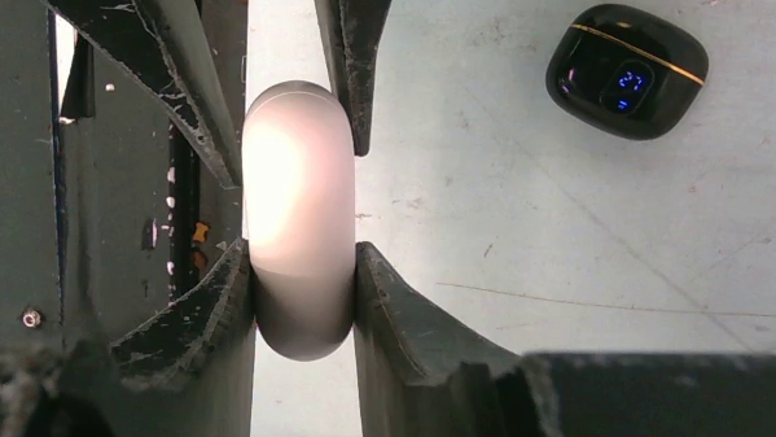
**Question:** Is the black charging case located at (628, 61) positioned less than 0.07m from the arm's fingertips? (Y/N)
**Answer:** N

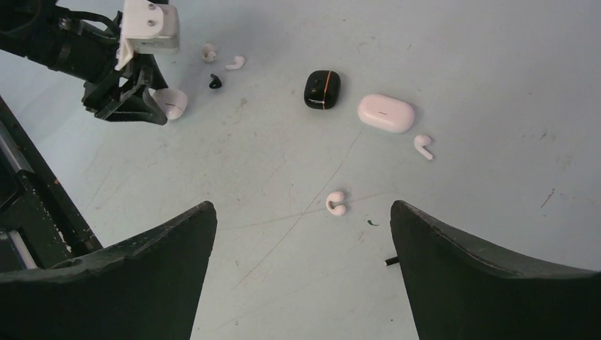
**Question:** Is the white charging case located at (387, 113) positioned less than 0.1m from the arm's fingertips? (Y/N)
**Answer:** N

